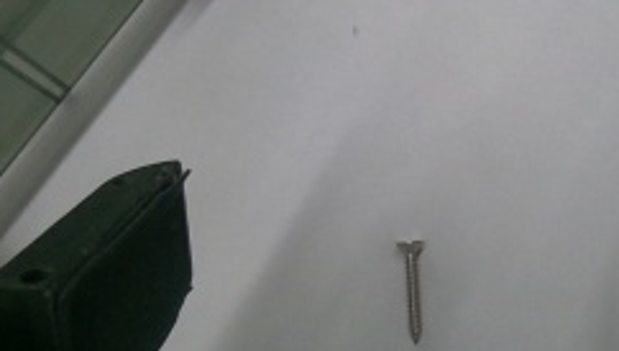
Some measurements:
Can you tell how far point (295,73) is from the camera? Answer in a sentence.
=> The scene depth at point (295,73) is 156 mm.
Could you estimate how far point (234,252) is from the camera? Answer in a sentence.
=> The range from the camera to point (234,252) is 146 mm.
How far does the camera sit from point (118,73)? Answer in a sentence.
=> Point (118,73) has a depth from the camera of 162 mm.
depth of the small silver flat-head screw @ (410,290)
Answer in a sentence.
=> The small silver flat-head screw @ (410,290) appears at a camera distance of 138 mm.
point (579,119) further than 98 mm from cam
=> Yes.
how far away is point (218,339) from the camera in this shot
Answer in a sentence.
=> Measured from the camera, point (218,339) is 141 mm away.
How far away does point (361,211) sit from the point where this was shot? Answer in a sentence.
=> Point (361,211) lies at roughly 144 mm from the camera.
